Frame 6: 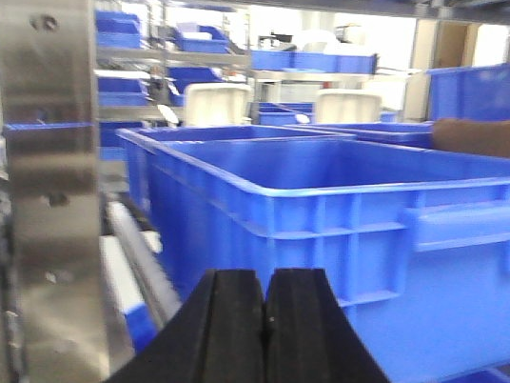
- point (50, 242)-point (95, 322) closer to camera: point (50, 242)
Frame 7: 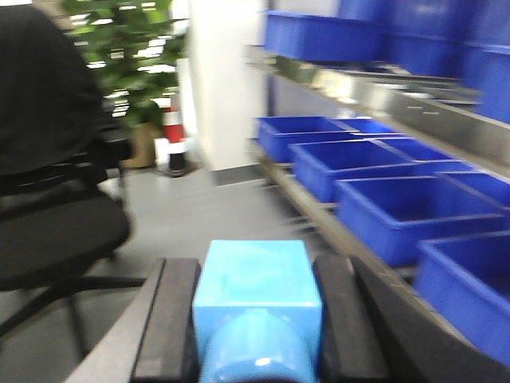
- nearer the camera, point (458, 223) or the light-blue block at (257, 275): the light-blue block at (257, 275)
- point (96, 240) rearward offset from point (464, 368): 117.4 cm
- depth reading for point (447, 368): 6.7 cm
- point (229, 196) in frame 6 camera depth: 35.6 cm
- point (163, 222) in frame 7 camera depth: 227.2 cm
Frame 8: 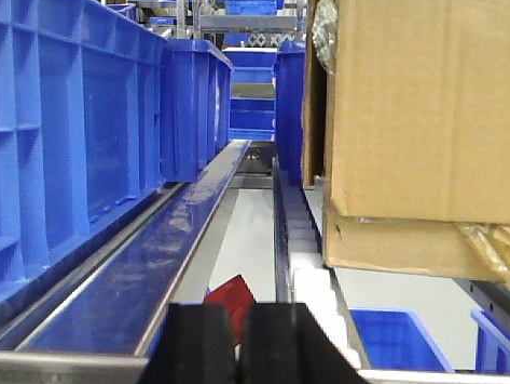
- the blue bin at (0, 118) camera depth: 25.2 cm
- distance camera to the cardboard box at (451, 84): 29.8 cm
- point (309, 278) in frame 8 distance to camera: 33.6 cm
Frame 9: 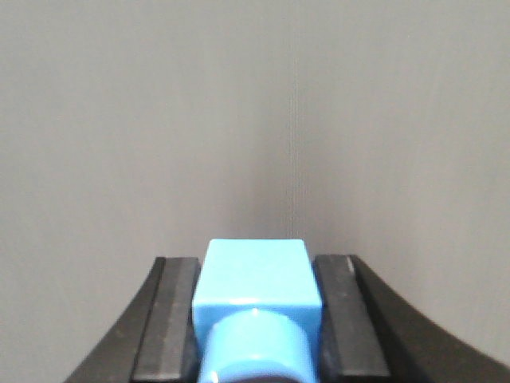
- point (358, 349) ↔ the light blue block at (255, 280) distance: 2.6 cm
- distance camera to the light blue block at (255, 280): 9.2 cm
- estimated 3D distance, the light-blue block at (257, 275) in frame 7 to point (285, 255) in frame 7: 1.3 cm
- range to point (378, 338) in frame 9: 8.1 cm
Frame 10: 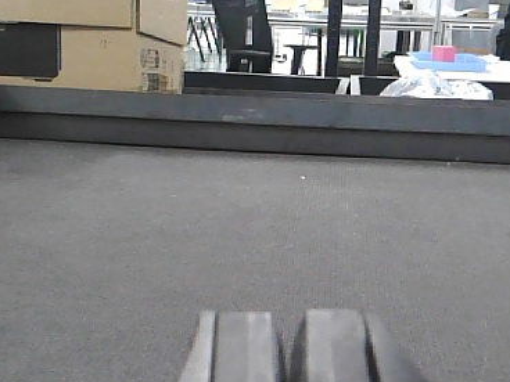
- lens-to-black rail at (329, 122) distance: 96.3 cm
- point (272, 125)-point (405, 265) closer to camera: point (405, 265)
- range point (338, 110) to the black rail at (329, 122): 2.6 cm
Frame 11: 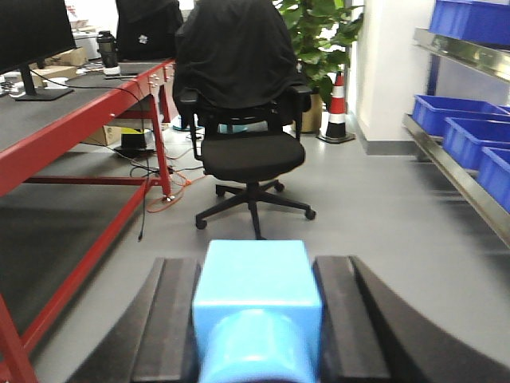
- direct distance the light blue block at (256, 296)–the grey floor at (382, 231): 210.1 cm
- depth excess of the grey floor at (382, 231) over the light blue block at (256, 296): 197.6 cm
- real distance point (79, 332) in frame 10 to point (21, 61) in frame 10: 64.6 cm
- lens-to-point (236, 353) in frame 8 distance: 9.4 cm
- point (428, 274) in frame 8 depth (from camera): 33.0 cm
